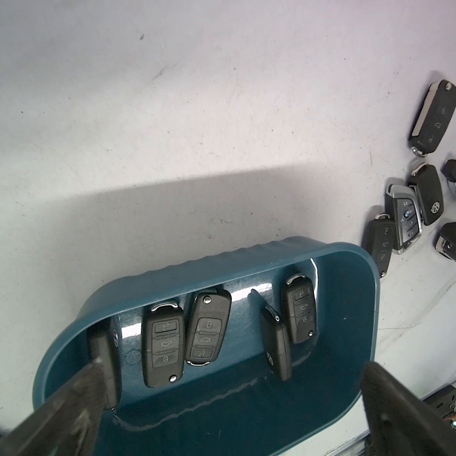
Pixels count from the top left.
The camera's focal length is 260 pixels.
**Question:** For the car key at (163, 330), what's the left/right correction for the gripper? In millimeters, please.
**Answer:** Left: 47 mm.

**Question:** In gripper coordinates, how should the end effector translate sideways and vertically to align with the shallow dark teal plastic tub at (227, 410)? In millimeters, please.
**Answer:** Right: 3 mm, down: 160 mm.

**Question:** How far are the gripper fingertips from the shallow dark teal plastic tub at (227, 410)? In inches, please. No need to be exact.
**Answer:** Around 7 in.

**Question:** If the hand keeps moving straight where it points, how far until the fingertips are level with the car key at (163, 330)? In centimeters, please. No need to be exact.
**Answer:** Around 8 cm.

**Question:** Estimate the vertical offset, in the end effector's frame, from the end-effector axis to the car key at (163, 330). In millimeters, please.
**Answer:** Down: 67 mm.

